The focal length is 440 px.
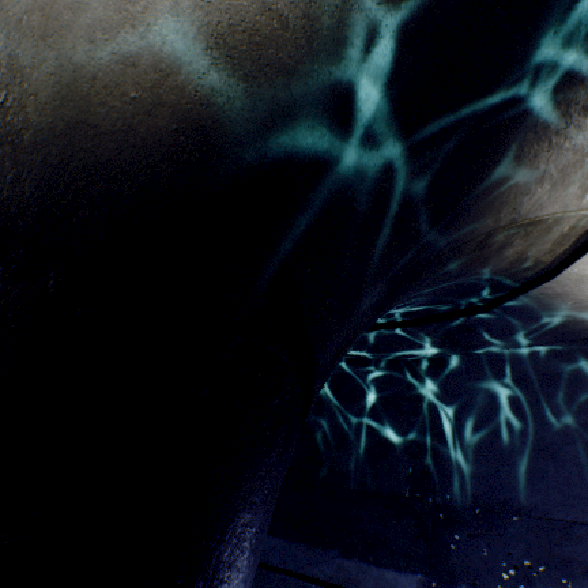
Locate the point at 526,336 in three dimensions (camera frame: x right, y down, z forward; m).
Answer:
(2.40, 0.45, 4.26)

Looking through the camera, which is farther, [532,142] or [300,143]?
[532,142]

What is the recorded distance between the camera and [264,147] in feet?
5.42

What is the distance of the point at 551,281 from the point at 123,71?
331 centimetres

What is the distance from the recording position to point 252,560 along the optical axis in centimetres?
184

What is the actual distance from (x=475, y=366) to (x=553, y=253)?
2.34 meters

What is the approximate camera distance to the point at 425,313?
4489mm

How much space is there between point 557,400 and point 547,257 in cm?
242

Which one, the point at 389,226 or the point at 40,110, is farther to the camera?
the point at 389,226

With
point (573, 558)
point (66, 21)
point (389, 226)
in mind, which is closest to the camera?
point (66, 21)

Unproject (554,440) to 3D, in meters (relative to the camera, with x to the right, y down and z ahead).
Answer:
(3.17, 1.77, 4.92)

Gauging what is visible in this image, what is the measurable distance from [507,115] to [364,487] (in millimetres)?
5947

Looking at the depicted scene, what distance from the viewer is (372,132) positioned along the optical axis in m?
1.80

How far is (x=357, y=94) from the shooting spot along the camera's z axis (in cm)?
171

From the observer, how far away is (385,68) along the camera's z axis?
171 cm

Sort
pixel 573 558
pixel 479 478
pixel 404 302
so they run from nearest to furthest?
1. pixel 404 302
2. pixel 573 558
3. pixel 479 478

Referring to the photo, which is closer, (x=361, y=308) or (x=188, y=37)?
(x=188, y=37)

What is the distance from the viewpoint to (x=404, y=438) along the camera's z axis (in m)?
6.26

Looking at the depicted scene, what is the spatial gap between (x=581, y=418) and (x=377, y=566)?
3.52 meters

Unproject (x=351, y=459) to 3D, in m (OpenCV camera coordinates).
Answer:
(0.94, 2.63, 6.71)

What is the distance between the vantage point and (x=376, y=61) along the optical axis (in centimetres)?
168

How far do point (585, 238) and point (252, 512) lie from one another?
2.93m

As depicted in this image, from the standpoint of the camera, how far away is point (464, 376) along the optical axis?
5370 mm
